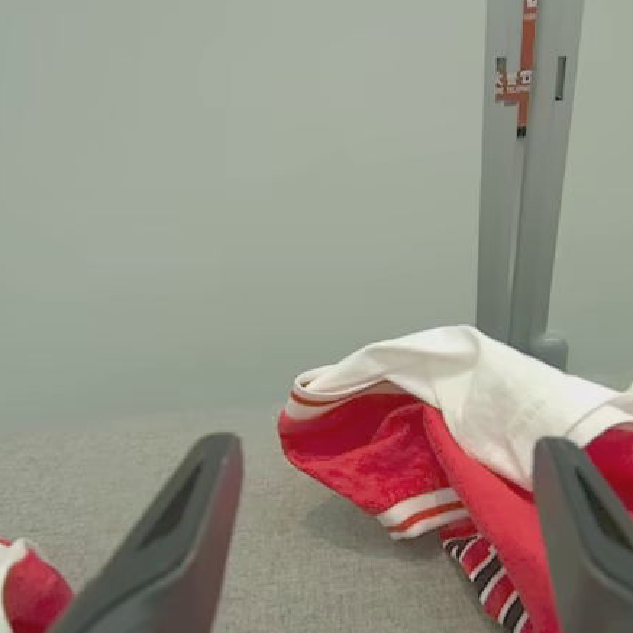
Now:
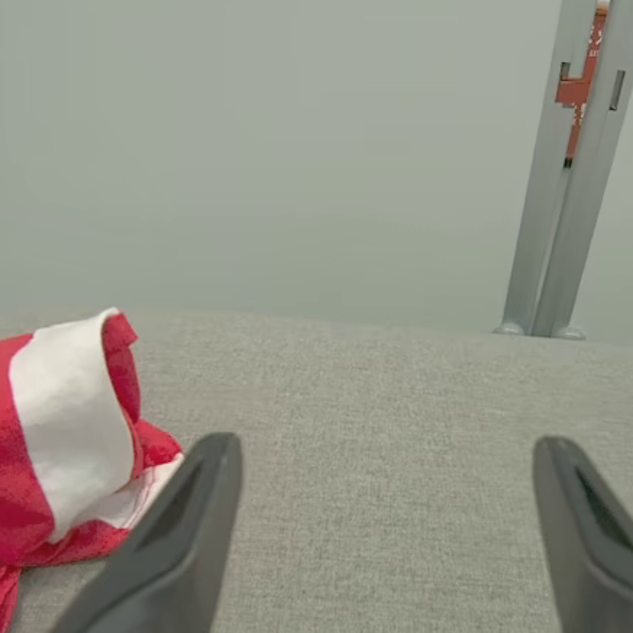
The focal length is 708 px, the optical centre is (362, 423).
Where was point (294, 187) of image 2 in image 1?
[228, 236]
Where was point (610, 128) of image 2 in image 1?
[559, 116]
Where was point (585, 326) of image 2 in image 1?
[564, 328]
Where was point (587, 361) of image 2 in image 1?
hidden
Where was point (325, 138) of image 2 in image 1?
[252, 178]
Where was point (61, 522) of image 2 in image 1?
out of view
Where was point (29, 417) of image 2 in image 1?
out of view
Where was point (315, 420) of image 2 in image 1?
[303, 571]
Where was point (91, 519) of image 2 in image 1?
out of view
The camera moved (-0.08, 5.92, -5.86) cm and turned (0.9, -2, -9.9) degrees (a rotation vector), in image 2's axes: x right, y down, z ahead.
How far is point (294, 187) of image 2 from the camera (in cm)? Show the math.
In image 1: (228, 236)
Lens distortion: small
Corrected for the turn = (228, 236) rotated by (-0.9, 2, 9.9) degrees = (287, 231)
Parallax in y = 231 - 187 = 44 px
Pixels from centre = 231 - 423 = -192 px
Depth = (focal length * move down - pixels from centre * move ahead) / parallax = (708 * 5.92 - (-192) * (-5.86)) / 44 = (4191.36 - 1125.12) / 44 = 3066.24 / 44 = 69.7 cm
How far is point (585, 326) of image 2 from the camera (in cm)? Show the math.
In image 1: (564, 328)
Lens distortion: small
Corrected for the turn = (564, 328) rotated by (-0.9, 2, 9.9) degrees = (603, 377)
Parallax in y = 377 - 326 = 51 px
Pixels from centre = 377 - 423 = -46 px
Depth = (focal length * move down - pixels from centre * move ahead) / parallax = (708 * 5.92 - (-46) * (-5.86)) / 51 = (4191.36 - 269.56) / 51 = 3921.8 / 51 = 76.9 cm
